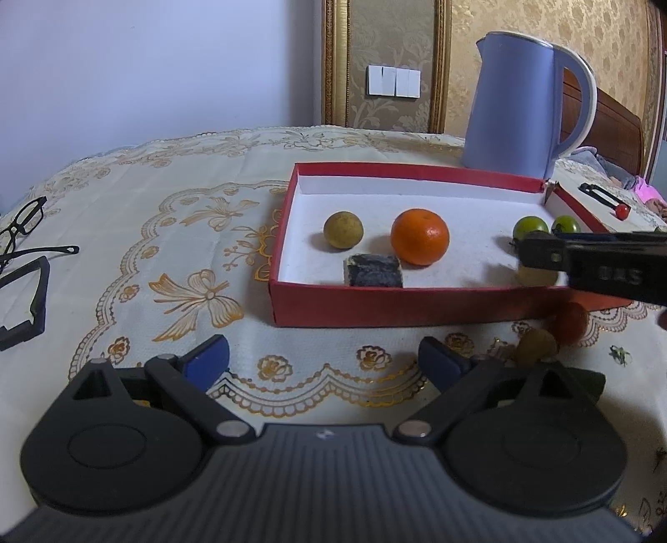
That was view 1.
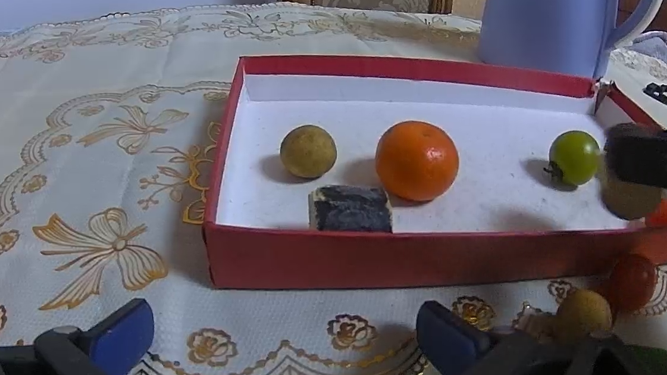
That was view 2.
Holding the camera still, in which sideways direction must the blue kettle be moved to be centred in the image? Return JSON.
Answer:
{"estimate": "left"}
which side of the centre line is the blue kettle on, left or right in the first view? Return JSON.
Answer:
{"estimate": "right"}
